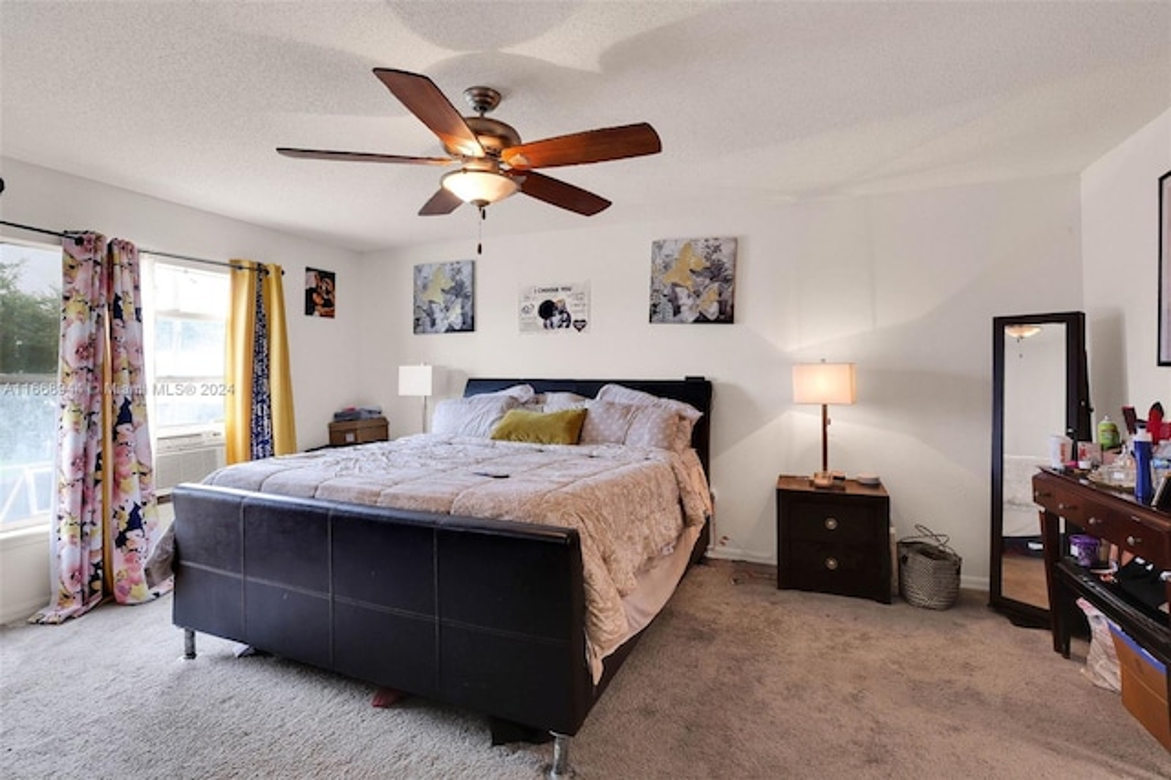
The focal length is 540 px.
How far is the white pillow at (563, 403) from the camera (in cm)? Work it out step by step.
Edges: (543, 404), (589, 400)
Physical span ~ 33.4 cm
Span in pixels = sqrt((589 - 543)**2 + (404 - 400)**2) = 46 px
Distance from the camera = focal length * physical span / span in pixels = 540 * 33.4 / 46 = 392.1 cm
